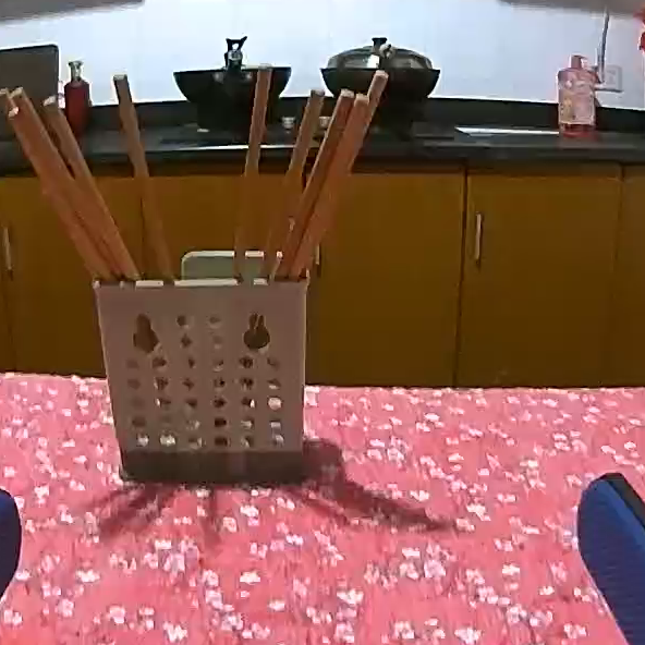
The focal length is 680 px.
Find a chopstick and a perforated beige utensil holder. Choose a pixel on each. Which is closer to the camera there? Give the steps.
Chopstick: at (98, 216), depth: about 36.8 cm
Perforated beige utensil holder: at (207, 363), depth: about 41.4 cm
Depths: 36.8 < 41.4
Closer to the camera: chopstick
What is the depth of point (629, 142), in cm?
161.9
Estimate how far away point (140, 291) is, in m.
0.40
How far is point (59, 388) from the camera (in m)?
0.57
